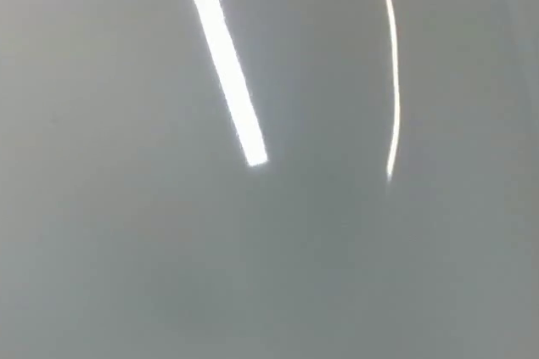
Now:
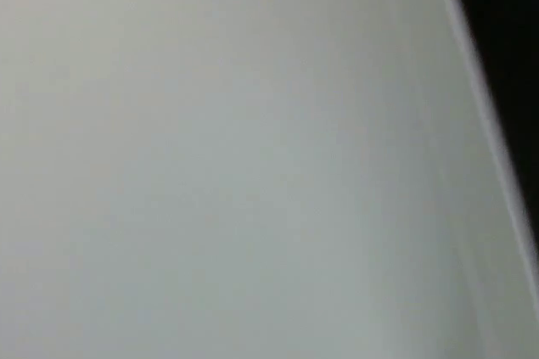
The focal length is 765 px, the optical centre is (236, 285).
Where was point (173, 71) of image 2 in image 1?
out of view
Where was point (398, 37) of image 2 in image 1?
out of view
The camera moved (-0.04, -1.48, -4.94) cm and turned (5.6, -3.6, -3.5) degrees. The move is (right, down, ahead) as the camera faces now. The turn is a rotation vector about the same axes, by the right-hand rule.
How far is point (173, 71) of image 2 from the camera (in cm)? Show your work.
In image 1: out of view, so can't triangulate
Estimated depth ~ 17.2 cm
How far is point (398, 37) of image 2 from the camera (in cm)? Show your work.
In image 1: out of view, so can't triangulate
Estimated depth ~ 15.6 cm
